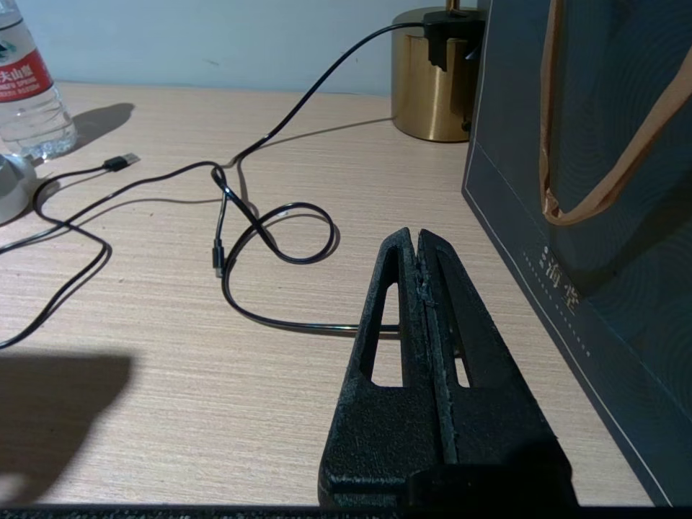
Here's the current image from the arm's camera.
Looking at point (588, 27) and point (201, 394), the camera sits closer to point (588, 27).
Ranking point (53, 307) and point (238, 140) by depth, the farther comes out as point (238, 140).
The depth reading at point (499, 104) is 11.7 inches.
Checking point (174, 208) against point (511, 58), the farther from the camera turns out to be point (174, 208).
